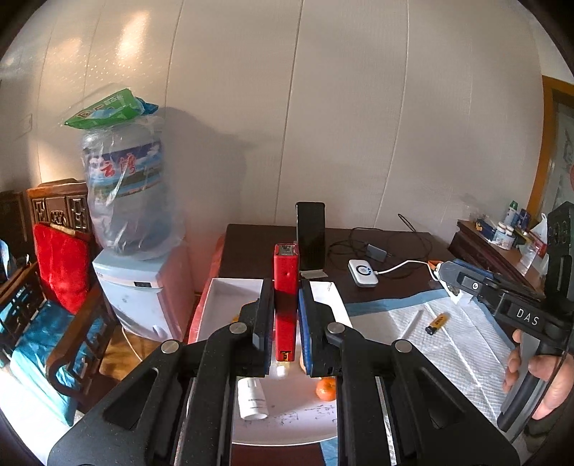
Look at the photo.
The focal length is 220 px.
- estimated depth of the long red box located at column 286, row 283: 10.8cm
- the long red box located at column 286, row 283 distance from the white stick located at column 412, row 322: 44.2cm
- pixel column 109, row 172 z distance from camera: 37.6cm
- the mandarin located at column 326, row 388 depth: 25.1cm
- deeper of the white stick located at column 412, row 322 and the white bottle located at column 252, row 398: the white stick
